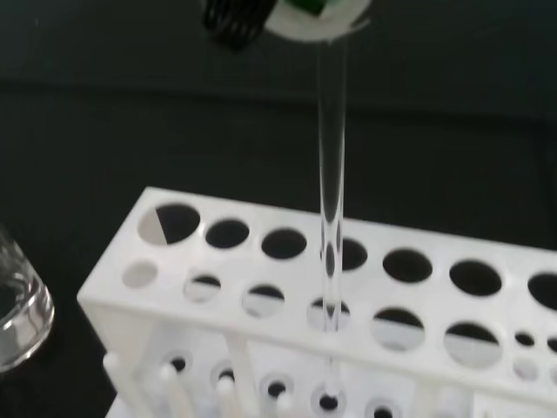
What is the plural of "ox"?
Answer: Oxen
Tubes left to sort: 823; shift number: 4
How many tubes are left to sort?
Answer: 823 tubes
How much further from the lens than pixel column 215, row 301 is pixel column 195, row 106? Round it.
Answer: Roughly 26 cm farther from the camera.
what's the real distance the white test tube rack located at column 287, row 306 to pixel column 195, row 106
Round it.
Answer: roughly 31 cm
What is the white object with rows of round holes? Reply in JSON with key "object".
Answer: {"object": "test tube rack"}
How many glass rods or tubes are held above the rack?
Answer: One
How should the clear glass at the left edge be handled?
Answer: Gently, keeping it upright
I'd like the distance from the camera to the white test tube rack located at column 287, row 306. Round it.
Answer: Roughly 22 cm.
